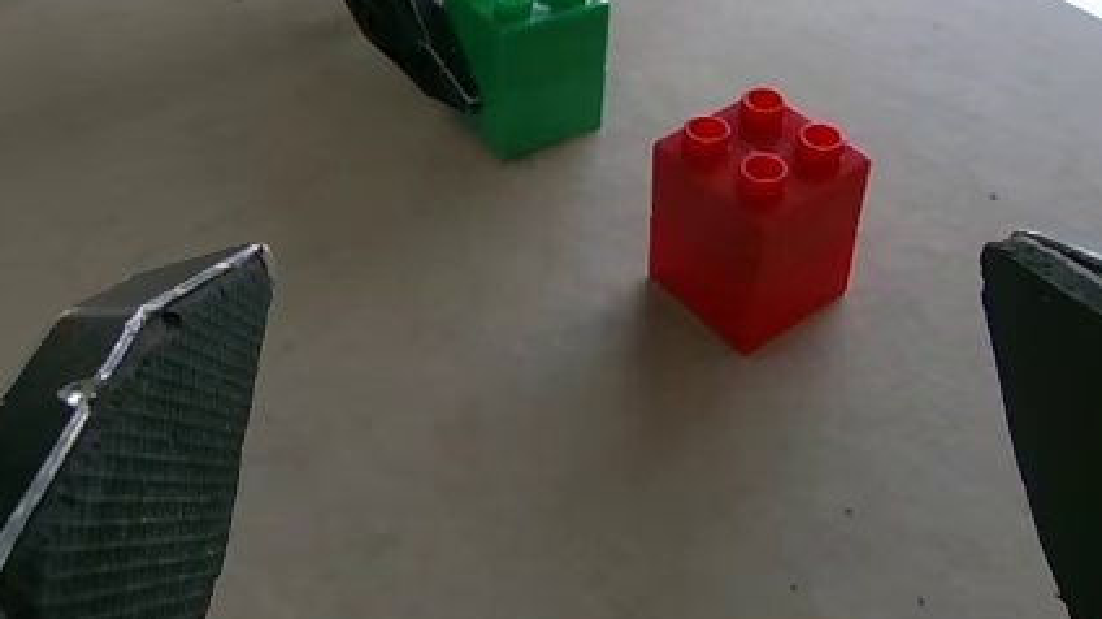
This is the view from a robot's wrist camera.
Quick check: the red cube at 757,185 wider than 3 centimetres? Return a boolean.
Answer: True
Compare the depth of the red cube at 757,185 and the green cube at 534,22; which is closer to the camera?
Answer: The closer one is the red cube.
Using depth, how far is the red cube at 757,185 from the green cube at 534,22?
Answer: Roughly 7.5 centimetres in a straight line.
